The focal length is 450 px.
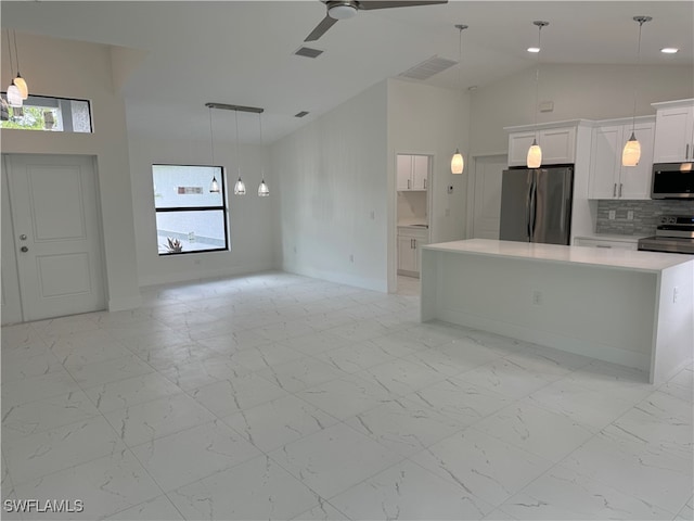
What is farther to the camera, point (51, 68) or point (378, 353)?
point (51, 68)

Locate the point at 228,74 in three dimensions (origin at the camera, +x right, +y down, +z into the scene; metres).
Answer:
(-1.44, -2.25, 5.45)

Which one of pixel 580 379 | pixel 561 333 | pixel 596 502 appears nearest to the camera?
pixel 596 502

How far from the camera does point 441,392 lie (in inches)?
131

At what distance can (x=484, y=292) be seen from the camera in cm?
479

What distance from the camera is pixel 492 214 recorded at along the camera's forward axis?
7359mm

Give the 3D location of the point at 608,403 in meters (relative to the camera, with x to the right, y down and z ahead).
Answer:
(1.82, 0.99, 3.13)

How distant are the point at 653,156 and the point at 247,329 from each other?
5.12m

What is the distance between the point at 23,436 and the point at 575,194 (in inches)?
242

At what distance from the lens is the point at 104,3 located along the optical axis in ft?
12.4

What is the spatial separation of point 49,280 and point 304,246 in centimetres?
396

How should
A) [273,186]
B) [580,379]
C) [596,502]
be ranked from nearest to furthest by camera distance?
[596,502] < [580,379] < [273,186]

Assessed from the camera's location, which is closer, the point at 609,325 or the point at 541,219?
the point at 609,325

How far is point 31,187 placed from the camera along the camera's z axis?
214 inches

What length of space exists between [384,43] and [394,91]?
116cm

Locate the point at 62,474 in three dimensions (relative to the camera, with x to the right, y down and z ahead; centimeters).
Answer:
(-155, 117, 245)

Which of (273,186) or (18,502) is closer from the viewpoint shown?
(18,502)

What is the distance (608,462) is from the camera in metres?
2.45

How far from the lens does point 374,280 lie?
684 cm

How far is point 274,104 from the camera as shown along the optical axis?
6637mm

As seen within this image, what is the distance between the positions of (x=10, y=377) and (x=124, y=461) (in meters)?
2.00

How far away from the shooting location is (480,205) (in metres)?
7.51

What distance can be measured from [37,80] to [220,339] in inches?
148
